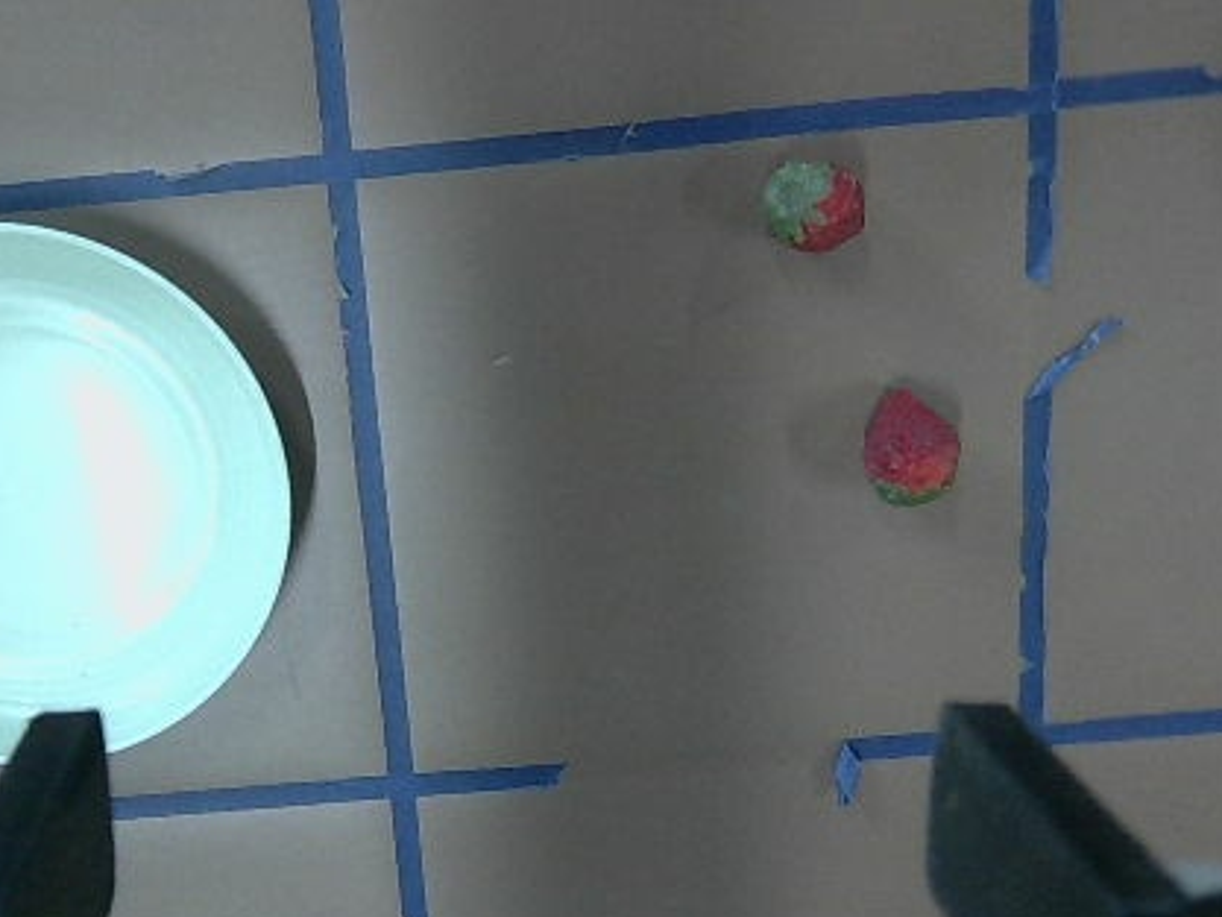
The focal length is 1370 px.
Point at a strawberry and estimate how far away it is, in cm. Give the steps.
Location: (912, 449)
Endpoints: (868, 422), (947, 487)
Size in pixels = √((947 - 868)² + (487 - 422)²) = 102 px
True size ≈ 3.4 cm
Depth = focal length · true size / size in pixels = 1370 · 3.4 / 102 = 45.7 cm
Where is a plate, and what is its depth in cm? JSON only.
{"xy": [7, 490], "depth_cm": 49.4}
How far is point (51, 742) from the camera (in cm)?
13.5
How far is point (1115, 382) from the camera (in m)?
0.484
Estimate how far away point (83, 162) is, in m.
0.473
